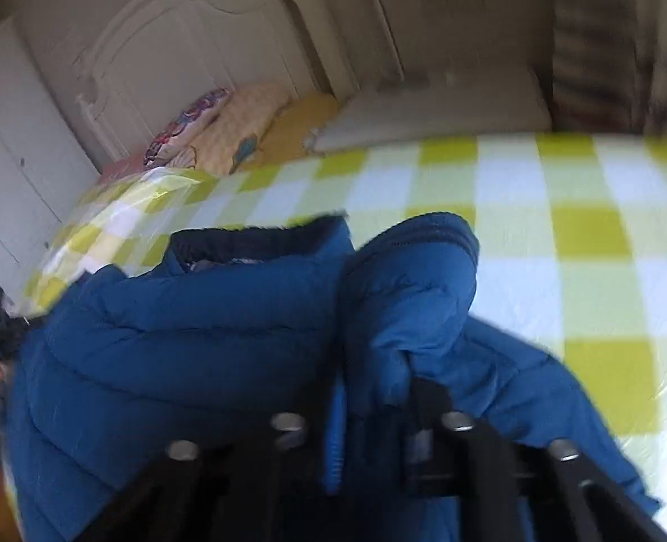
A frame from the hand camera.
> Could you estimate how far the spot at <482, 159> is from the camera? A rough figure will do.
Approx. 26 centimetres
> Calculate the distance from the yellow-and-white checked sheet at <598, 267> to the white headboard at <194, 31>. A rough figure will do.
Approx. 137 centimetres
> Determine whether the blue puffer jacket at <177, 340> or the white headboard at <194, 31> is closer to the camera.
The blue puffer jacket
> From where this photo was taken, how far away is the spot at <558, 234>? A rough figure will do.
Approx. 19 centimetres
